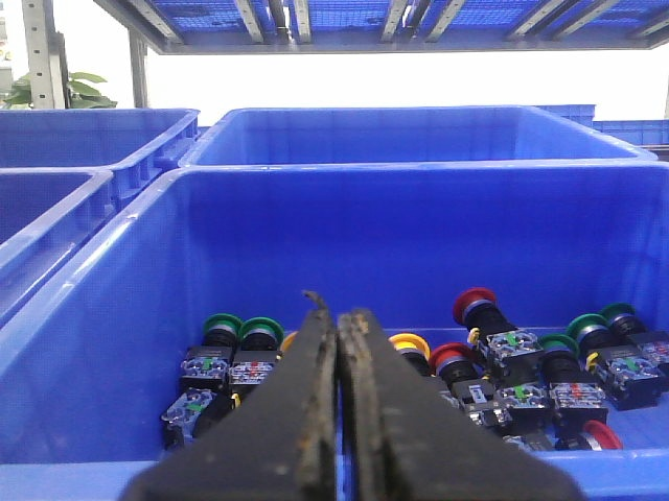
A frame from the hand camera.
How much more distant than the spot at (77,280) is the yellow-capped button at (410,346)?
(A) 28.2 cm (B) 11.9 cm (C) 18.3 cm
(B)
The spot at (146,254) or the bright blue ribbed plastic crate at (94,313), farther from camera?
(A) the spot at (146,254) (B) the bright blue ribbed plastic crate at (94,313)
(A)
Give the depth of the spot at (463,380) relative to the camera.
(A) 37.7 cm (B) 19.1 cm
(A)
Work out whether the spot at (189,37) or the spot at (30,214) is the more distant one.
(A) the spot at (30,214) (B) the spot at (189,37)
(B)
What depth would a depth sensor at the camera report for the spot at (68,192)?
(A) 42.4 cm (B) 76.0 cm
(A)
